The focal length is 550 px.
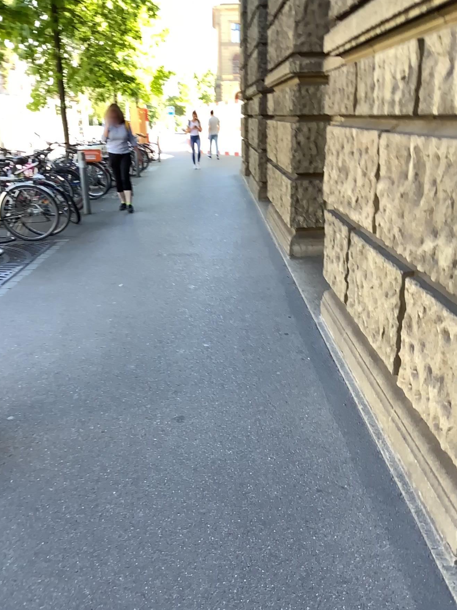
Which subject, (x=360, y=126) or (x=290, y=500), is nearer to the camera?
(x=290, y=500)

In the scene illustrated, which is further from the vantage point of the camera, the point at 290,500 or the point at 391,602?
the point at 290,500

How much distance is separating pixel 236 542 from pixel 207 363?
1442mm

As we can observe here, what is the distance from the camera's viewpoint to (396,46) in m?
2.05

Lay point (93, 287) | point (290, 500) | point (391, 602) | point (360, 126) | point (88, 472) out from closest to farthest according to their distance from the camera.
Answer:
point (391, 602)
point (290, 500)
point (88, 472)
point (360, 126)
point (93, 287)

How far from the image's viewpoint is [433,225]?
1.77 m

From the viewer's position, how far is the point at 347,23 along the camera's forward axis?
8.73 ft

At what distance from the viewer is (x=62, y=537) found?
193cm

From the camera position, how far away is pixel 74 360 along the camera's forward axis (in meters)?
3.34

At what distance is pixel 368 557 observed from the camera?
176 cm

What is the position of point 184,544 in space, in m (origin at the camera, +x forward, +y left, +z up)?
(1.86, 0.15, -0.81)

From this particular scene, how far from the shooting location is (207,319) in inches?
154

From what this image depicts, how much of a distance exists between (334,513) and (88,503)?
92cm

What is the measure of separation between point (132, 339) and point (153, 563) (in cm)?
196

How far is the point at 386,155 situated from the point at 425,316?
73 centimetres

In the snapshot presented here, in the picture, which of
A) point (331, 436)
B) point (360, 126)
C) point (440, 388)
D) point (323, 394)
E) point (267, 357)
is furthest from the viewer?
point (267, 357)

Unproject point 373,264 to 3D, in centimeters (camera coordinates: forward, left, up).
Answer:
(247, -65, 18)

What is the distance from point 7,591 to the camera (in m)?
1.72

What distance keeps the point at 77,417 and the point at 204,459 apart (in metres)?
0.74

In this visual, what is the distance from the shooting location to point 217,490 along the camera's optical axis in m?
2.12

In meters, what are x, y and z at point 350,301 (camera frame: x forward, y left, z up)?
(2.99, -0.66, 0.02)

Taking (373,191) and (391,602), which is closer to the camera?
(391,602)

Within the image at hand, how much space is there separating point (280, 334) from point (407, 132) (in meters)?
1.70
